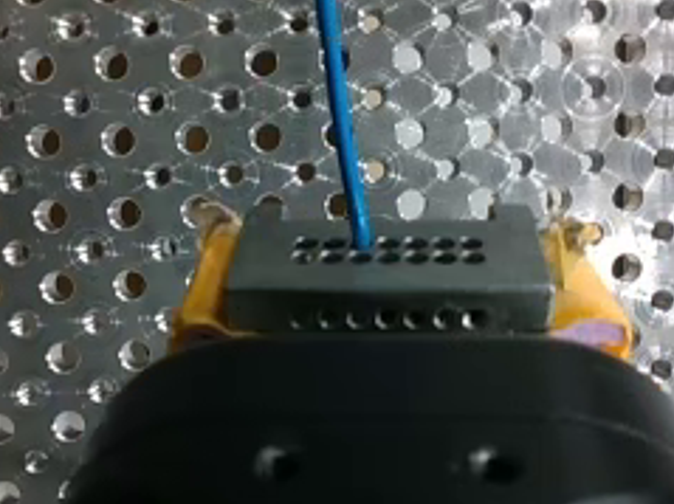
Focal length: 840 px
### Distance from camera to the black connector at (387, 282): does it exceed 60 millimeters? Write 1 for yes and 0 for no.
1

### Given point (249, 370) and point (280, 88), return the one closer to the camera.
point (249, 370)

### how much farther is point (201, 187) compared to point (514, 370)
156 millimeters

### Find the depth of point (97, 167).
236 millimeters

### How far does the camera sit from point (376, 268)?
108 millimeters

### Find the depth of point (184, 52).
234 millimeters

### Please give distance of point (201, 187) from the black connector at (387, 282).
141 millimeters

